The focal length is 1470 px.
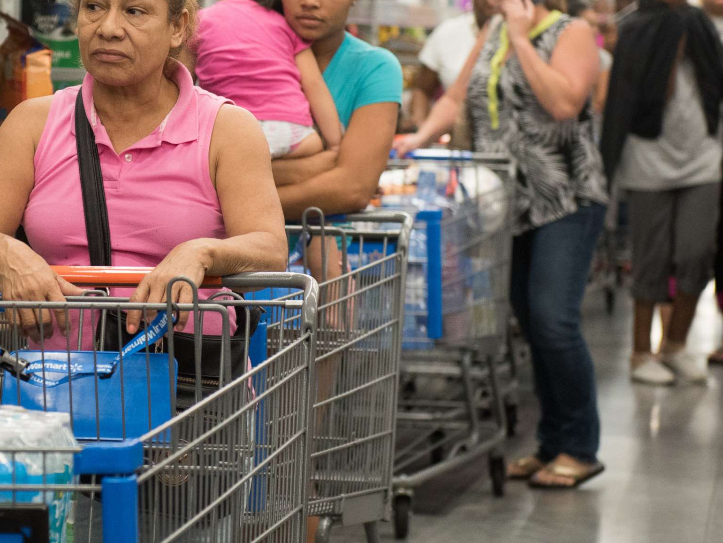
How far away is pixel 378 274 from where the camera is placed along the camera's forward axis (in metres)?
3.13

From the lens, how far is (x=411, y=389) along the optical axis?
5.88 meters

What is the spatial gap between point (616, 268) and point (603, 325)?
1.29 meters

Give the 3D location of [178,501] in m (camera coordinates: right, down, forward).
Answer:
(-0.23, 0.29, 1.86)

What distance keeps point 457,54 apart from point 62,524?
5.28 meters

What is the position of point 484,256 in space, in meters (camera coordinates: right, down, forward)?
(0.41, -0.05, 4.91)

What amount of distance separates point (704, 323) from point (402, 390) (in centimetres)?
409

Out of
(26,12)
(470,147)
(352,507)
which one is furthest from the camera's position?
(470,147)

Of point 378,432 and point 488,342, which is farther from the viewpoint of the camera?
point 488,342

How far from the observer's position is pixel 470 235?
15.6 ft

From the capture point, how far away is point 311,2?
3.48 metres

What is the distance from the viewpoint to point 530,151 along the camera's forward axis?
500cm

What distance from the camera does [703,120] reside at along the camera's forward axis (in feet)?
22.4

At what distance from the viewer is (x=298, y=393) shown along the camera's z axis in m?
2.24

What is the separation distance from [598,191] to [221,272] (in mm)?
2817

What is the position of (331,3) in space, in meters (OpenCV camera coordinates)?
(-0.07, -0.64, 3.50)

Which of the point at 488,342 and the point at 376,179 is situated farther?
the point at 488,342

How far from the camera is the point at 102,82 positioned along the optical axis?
2.52 meters

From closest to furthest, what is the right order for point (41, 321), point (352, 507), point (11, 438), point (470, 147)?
1. point (11, 438)
2. point (41, 321)
3. point (352, 507)
4. point (470, 147)

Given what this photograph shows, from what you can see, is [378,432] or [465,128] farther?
[465,128]

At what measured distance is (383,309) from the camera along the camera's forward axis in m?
3.08

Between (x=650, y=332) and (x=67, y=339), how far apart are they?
5.50m

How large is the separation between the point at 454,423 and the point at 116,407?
3.19 meters
